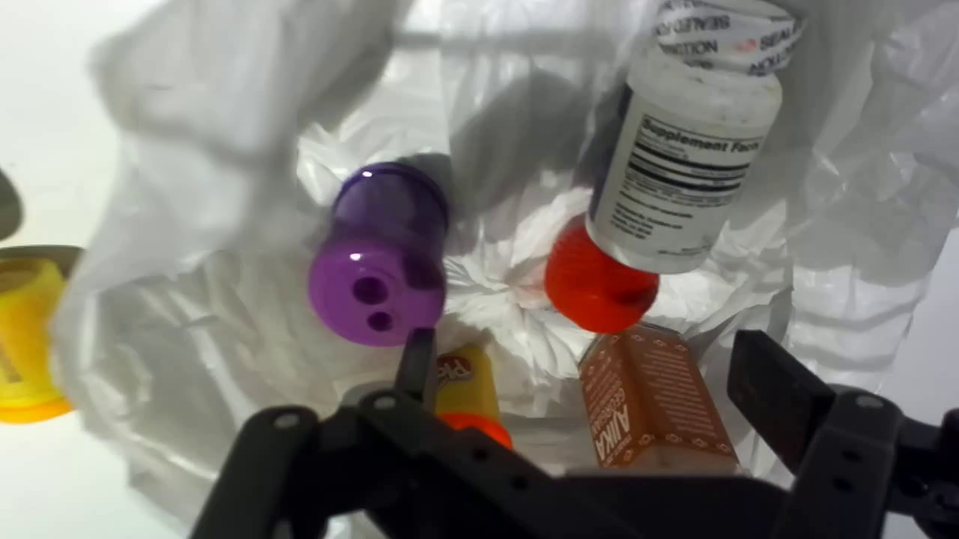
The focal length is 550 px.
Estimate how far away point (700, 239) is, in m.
0.182
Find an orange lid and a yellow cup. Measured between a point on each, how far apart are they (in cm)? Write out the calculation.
Orange lid: at (601, 293), depth ≈ 20.6 cm
Yellow cup: at (31, 279), depth ≈ 21.8 cm
Difference across the image ≈ 22.3 cm
Depth difference = 21.8 - 20.6 = 1.2 cm
Total distance = √(difference across the image² + depth difference²) = √(22.3² + 1.2²) = 22.3 cm
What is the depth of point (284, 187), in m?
0.214
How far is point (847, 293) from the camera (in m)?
0.186
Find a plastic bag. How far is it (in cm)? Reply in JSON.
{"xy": [467, 87], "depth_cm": 19.0}
